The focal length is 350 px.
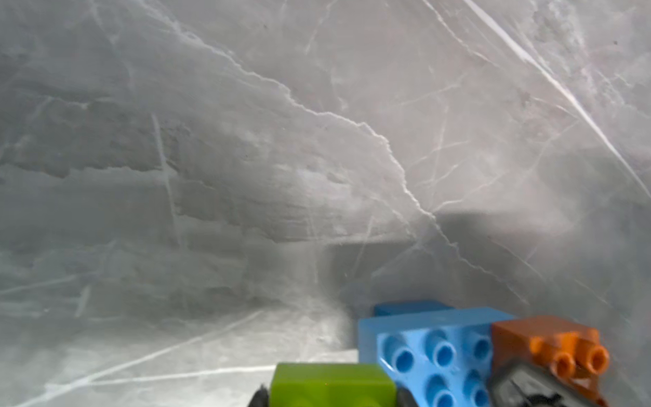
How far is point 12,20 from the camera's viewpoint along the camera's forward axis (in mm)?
131

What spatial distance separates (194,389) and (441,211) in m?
0.13

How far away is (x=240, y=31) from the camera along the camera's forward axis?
0.15 metres

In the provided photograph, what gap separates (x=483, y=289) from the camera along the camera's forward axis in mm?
177

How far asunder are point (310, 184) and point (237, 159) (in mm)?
33

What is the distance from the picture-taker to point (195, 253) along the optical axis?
0.465 ft

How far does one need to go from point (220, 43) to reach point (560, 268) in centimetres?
20.7

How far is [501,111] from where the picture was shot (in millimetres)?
188

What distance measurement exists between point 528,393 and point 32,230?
0.17 meters

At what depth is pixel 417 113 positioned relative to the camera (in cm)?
17.3

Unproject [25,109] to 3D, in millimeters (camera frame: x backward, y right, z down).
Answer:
(-130, -108, -32)

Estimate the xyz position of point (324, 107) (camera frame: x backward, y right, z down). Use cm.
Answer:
(-16.0, -0.1, -4.1)

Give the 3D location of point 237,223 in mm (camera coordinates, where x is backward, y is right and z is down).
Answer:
(-147, -37, 8)

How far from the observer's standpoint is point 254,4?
15.5 cm

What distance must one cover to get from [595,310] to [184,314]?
221 mm

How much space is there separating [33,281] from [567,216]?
253mm

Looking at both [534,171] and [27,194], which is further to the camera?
[534,171]

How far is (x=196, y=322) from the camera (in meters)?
0.14

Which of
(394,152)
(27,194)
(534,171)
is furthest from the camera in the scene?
(534,171)

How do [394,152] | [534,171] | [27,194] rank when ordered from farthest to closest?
[534,171]
[394,152]
[27,194]

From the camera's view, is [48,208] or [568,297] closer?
[48,208]

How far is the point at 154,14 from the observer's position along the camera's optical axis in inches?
5.66

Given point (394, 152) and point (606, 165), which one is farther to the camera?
point (606, 165)
